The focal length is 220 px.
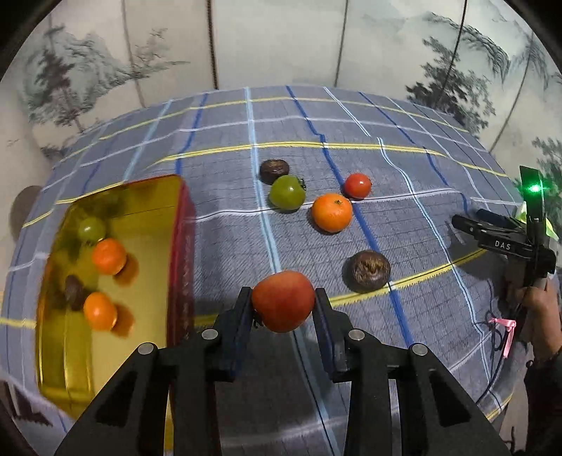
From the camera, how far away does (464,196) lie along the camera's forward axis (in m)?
0.252

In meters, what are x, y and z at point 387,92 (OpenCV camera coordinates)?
(0.466, -0.640, 0.706)

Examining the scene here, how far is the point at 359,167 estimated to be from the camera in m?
0.279

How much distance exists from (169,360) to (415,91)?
1115mm

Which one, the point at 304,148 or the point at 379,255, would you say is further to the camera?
the point at 304,148

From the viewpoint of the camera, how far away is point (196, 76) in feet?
2.159

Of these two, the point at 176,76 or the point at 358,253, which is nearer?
the point at 358,253

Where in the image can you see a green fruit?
(91, 229)

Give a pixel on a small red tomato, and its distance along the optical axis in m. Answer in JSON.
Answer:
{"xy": [357, 185], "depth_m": 0.228}

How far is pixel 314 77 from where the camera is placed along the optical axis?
70.5 cm

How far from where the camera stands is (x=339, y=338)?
0.074 metres

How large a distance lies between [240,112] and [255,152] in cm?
16.4

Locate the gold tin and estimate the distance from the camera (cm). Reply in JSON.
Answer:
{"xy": [141, 196], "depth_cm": 20.3}

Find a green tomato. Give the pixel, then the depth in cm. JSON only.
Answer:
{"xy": [286, 192], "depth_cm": 20.9}

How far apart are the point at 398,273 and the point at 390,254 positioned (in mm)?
23

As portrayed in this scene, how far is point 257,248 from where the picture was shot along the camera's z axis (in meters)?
0.204

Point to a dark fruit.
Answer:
[73, 288]

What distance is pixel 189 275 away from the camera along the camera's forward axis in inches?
6.84

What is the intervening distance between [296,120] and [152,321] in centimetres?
37.4

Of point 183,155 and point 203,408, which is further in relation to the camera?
point 183,155

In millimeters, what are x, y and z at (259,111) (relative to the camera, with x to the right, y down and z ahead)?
(-44, -246, 369)

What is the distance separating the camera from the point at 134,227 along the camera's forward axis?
8.34 inches
